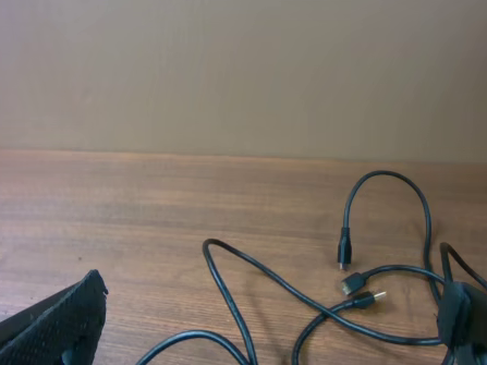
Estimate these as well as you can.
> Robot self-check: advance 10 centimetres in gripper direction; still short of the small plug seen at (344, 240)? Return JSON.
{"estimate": true}
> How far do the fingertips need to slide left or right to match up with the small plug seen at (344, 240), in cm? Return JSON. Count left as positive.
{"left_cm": -7.0}
